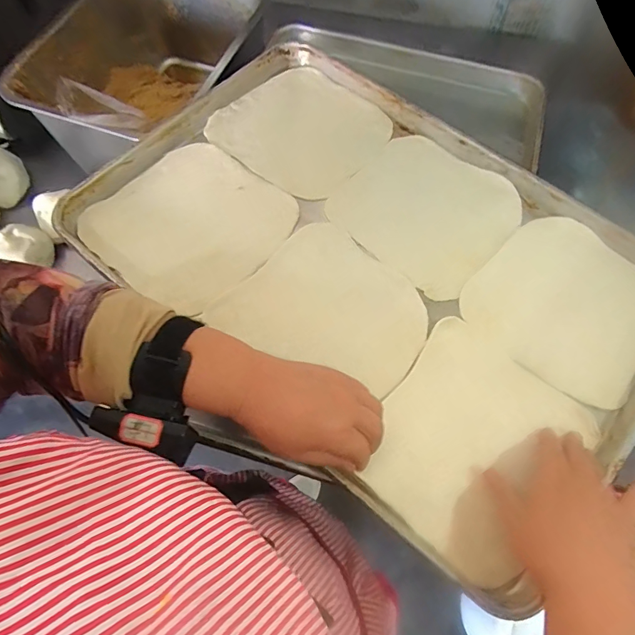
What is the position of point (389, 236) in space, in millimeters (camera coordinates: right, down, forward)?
(85, -92, 462)

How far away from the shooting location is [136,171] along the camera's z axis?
0.510 meters

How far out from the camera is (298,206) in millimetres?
486

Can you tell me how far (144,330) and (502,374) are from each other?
1.073ft

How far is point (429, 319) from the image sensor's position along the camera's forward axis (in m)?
0.414

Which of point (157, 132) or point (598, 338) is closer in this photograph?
point (598, 338)

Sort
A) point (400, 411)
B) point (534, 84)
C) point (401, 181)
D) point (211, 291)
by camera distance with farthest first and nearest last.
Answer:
1. point (534, 84)
2. point (401, 181)
3. point (211, 291)
4. point (400, 411)

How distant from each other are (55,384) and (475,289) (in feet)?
1.274

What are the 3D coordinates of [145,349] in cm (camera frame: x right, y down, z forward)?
(-11.7, 2.3, 28.2)

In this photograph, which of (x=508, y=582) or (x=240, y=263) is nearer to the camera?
(x=508, y=582)

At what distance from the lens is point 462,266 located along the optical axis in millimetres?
440

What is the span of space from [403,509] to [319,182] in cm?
37.1

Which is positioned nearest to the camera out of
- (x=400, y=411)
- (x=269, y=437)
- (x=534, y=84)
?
(x=269, y=437)

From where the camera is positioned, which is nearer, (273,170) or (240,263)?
(240,263)

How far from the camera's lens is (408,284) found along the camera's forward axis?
43.5cm

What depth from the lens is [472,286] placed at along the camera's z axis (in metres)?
0.428

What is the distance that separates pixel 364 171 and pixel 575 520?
1.370 feet

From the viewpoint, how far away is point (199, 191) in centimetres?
49.4

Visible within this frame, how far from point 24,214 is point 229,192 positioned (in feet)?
1.245

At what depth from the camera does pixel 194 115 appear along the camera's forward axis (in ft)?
1.733

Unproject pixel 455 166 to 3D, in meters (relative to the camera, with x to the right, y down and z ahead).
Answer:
(0.173, -0.186, 0.499)

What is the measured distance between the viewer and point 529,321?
413 mm

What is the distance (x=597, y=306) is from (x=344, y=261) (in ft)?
0.930
